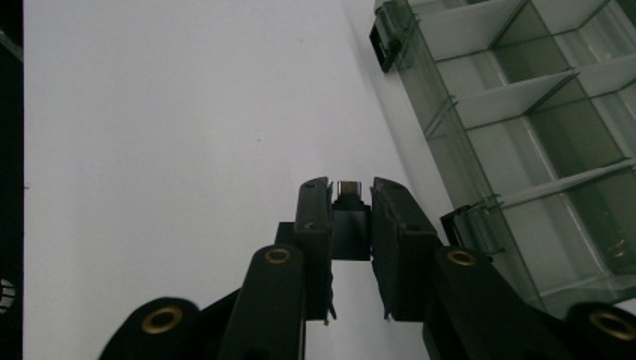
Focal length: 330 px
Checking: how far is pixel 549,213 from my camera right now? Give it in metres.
0.17 metres
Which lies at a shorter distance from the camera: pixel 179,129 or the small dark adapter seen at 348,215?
The small dark adapter seen at 348,215
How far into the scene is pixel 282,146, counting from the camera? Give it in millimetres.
187 millimetres
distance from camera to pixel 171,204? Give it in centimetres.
18 centimetres
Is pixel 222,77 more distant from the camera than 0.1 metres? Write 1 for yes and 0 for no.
1
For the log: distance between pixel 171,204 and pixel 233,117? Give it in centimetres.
6 centimetres
